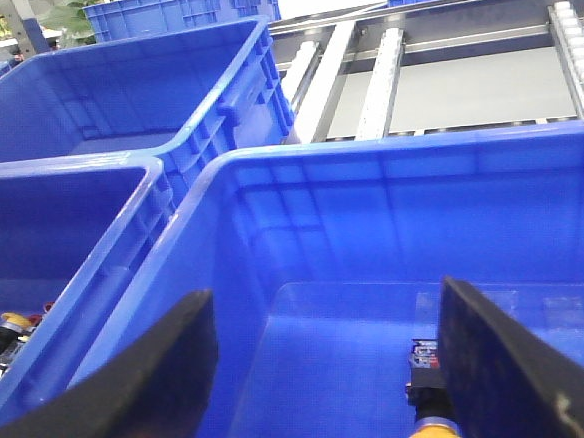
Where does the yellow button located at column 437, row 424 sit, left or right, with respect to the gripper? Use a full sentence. Measured against the claw, the yellow button located at column 437, row 424 lies right.
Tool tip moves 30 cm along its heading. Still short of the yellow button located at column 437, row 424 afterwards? No
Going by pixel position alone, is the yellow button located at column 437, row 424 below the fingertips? Yes.
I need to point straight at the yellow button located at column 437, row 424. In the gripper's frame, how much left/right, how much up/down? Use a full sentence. It's 7.9 cm right and 20.0 cm down in the gripper's frame.
